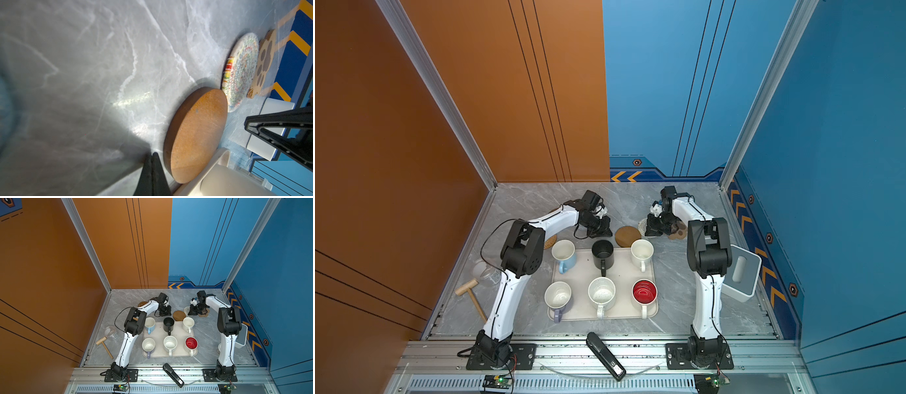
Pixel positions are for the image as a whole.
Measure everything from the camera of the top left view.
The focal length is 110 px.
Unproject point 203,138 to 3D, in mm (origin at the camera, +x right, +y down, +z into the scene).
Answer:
(60, 47, 129)

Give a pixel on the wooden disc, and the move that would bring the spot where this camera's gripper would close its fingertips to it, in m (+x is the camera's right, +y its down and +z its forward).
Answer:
(196,133), offset (0.048, -0.013, 0.022)

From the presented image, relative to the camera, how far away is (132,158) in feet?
0.28

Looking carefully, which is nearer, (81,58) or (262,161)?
(81,58)

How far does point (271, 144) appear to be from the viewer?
150 mm

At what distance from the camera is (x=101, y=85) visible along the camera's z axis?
6.0 cm

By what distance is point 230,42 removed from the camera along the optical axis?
13.1 centimetres

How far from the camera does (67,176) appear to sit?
6.1cm

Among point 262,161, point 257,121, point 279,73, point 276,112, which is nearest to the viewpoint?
point 257,121

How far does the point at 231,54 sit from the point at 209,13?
6.3 centimetres

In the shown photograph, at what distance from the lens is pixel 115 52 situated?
6.0 cm

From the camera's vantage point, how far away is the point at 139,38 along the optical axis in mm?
66

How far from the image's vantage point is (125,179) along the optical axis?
3.41 inches

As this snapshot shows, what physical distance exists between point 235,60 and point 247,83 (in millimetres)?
84

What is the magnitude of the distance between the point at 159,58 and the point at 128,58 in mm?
24

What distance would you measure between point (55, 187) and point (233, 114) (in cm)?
25.8

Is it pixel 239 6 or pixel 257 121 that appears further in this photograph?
pixel 257 121

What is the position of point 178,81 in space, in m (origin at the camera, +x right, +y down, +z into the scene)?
(0.022, -0.012, 0.094)
